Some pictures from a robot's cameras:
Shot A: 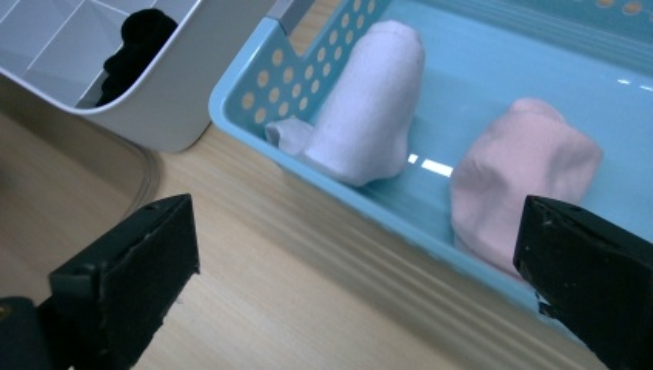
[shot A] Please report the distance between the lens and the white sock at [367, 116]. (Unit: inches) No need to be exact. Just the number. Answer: 7
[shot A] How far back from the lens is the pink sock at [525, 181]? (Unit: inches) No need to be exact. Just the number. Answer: 6
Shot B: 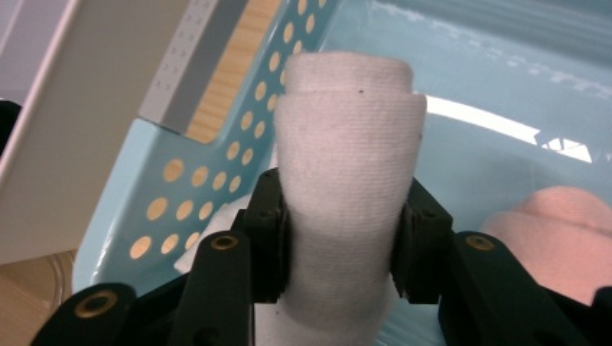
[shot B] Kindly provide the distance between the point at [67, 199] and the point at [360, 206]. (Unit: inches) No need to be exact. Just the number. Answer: 6
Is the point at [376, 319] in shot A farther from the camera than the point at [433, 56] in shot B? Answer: yep
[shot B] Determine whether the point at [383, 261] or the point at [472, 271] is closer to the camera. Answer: point at [472, 271]
